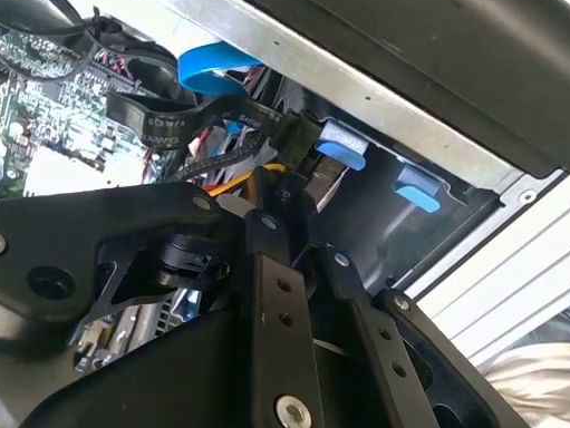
i need the depth for point [142, 158]
=> 299 mm
How far away does point [285, 339] sit from the point where this was shot?
=> 77 mm
Please determine how far apart point [142, 158] and point [535, 366] are.
=> 752 mm
Say whether point [289, 310] sits closer to the lens than point [535, 366] does. Reply YES or NO.
=> YES
